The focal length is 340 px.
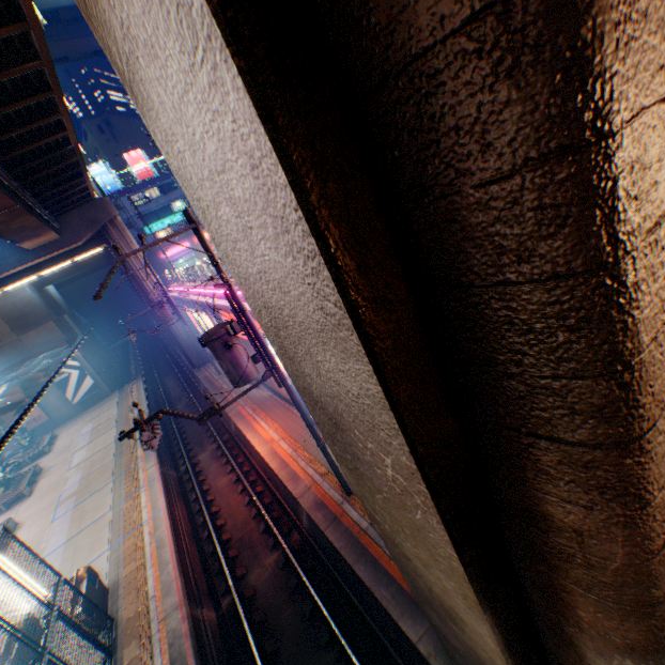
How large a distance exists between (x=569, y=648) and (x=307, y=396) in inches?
106

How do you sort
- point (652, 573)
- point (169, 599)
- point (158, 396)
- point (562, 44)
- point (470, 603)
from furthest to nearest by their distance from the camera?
point (158, 396) → point (169, 599) → point (470, 603) → point (652, 573) → point (562, 44)

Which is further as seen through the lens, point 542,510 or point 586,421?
point 542,510

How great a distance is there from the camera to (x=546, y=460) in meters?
1.63

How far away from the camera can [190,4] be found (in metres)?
1.17

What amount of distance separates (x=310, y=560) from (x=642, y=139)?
43.7 feet

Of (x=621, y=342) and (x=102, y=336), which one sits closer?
(x=621, y=342)

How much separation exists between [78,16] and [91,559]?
145 feet

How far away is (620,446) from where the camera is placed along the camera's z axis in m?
1.40

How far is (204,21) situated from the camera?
1.17m

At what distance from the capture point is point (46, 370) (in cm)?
2070

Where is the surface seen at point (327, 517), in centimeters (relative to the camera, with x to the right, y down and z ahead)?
(-16, 608, 1119)

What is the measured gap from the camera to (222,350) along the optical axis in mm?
8569

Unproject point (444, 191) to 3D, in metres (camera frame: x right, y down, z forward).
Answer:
(0.41, -0.51, 1.25)

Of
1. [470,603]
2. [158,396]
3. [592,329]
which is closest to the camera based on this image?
[592,329]

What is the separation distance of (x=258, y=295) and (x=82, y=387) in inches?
1592

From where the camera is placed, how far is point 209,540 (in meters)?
14.2

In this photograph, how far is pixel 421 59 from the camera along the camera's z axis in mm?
1064

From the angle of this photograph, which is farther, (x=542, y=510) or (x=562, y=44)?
(x=542, y=510)

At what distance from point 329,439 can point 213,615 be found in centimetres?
1210

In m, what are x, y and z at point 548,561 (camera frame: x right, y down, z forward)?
(1.33, 1.41, 2.09)

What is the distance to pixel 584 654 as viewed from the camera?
2405 millimetres

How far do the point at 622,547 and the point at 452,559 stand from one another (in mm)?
981
